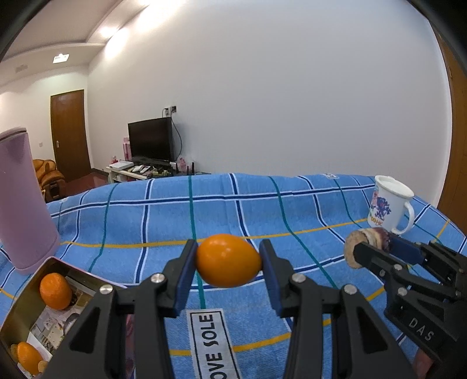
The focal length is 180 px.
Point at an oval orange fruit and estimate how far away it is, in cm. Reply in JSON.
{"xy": [228, 260], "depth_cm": 9.4}
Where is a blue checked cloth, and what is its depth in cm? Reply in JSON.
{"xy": [263, 210], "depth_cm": 30.1}
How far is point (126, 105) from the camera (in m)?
1.889
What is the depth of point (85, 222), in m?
0.248
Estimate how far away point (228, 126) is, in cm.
136.4
